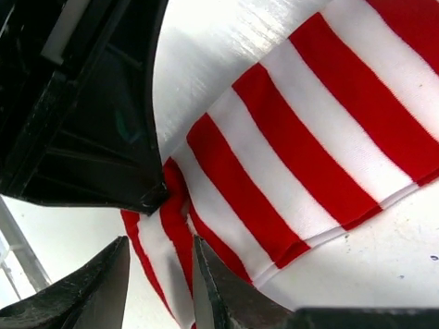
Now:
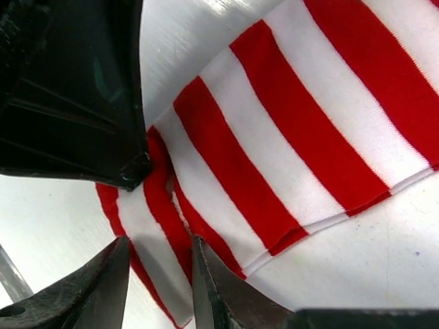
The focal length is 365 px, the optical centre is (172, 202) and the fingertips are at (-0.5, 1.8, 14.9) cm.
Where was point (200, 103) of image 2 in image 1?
[208, 136]
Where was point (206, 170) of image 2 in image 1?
[217, 194]
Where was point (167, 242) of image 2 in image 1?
[179, 257]
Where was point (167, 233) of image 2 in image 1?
[178, 249]
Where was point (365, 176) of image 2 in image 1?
[355, 193]
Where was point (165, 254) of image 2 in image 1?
[177, 268]
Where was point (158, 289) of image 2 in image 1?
[171, 300]
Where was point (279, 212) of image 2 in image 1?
[281, 228]
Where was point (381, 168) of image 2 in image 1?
[369, 186]
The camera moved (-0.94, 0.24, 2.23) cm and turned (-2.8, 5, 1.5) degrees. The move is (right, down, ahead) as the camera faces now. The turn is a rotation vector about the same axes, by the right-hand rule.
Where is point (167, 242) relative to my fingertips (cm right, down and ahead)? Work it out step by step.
Same point in image 1: (179, 257)
Lens distortion: small
Corrected for the turn = (179, 257) rotated by (2.8, -5, -1.5) degrees = (148, 239)
Shift in x = 148 - 167 = -19 px
Pixels from centre = 148 - 172 = -24 px
Depth = (focal length * move right - pixels from centre * move ahead) / shift = (365 * (-0.94) - (-24) * 2.23) / (-19) = (-343.1 - (-53.52)) / (-19) = -289.58 / (-19) = 15.2 cm
Right of the camera = (x - centre x) * depth / focal length = (167 - 172) * 15.2 / 365 = -0.2 cm
Down from the camera = (y - centre y) * depth / focal length = (242 - 202) * 15.2 / 365 = 1.7 cm
From the fingertips = (right, down, depth) - fingertips = (-0.2, 1.7, 15.2) - (-0.5, 1.8, 14.9) = (0.3, -0.1, 0.3) cm
Between the fingers? yes
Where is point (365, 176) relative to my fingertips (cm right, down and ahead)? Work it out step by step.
Same point in image 1: (355, 193)
Lens distortion: small
Corrected for the turn = (355, 193) rotated by (2.8, -5, -1.5) degrees = (317, 172)
Shift in x = 317 - 365 = -48 px
Pixels from centre = 317 - 172 = 145 px
Depth = (focal length * move right - pixels from centre * move ahead) / shift = (365 * (-0.94) - 145 * 2.23) / (-48) = (-343.1 - 323.35) / (-48) = -666.45 / (-48) = 13.9 cm
Right of the camera = (x - centre x) * depth / focal length = (365 - 172) * 13.9 / 365 = 7.3 cm
Down from the camera = (y - centre y) * depth / focal length = (176 - 202) * 13.9 / 365 = -1.0 cm
From the fingertips = (right, down, depth) - fingertips = (7.3, -1.0, 13.9) - (-0.5, 1.8, 14.9) = (7.8, -2.8, -1.0) cm
Between the fingers? no
